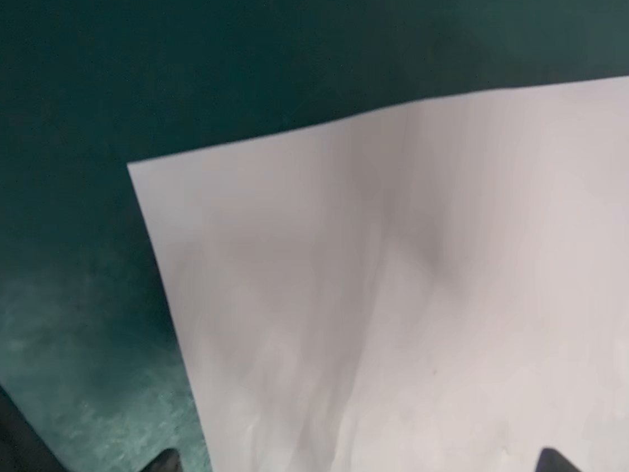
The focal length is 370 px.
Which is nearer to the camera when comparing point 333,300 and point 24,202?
point 24,202

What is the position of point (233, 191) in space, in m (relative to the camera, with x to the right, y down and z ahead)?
(-0.026, -0.013, 0.129)

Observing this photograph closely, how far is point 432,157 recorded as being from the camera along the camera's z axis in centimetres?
14.7

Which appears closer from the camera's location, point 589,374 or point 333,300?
point 333,300

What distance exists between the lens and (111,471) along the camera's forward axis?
0.13 meters

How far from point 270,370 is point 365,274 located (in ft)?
0.16

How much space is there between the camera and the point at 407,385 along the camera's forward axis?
15.5cm

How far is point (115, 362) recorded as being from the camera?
0.12m

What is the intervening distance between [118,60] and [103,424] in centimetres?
10.3

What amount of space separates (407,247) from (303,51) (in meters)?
0.08

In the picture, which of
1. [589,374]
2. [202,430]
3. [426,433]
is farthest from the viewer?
[589,374]

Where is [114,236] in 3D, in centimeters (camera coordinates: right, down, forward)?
(-5.9, 0.1, 12.1)

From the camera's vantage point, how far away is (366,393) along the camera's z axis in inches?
5.88

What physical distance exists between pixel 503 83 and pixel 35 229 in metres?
0.17

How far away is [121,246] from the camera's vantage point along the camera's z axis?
122 millimetres

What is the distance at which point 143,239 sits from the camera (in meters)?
0.12

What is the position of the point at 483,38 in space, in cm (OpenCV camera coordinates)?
(6.9, -7.4, 15.0)

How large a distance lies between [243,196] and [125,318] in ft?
0.17

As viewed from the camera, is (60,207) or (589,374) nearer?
(60,207)

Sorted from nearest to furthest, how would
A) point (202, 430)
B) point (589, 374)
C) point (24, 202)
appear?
point (24, 202)
point (202, 430)
point (589, 374)

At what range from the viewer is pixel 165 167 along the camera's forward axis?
12.3 cm

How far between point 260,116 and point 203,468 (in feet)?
0.39

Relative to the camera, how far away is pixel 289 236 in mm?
135
